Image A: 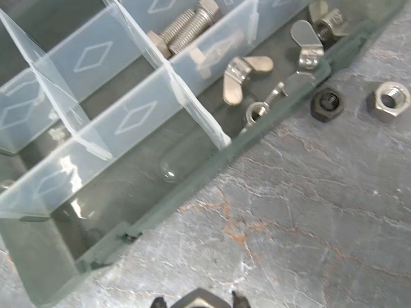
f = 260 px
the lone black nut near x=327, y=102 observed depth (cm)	21
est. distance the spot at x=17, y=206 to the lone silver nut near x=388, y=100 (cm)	27
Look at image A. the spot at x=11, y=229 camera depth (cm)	17
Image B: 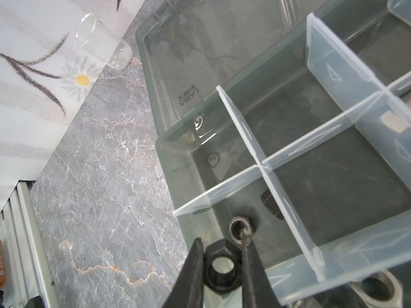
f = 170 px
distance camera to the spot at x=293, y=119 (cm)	15
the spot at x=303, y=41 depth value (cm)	12
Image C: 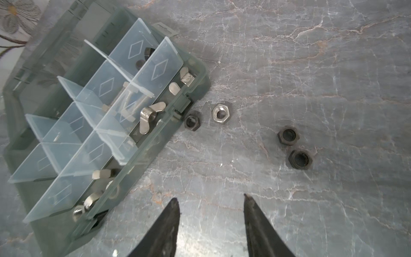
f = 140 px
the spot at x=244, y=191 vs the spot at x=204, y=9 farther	spot at x=204, y=9
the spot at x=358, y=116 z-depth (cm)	17
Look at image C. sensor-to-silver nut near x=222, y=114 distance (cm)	21
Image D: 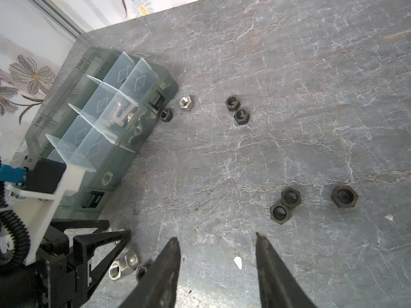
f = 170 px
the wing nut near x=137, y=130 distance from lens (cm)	31
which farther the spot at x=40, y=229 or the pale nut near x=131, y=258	pale nut near x=131, y=258
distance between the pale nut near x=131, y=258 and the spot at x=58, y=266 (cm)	10
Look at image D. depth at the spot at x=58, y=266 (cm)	18
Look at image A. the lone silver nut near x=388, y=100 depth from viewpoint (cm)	20
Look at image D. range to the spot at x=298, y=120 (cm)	23
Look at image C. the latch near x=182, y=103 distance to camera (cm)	18
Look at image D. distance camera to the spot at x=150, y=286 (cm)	6
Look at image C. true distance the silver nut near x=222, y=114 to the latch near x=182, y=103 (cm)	6
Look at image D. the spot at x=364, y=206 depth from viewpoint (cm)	18
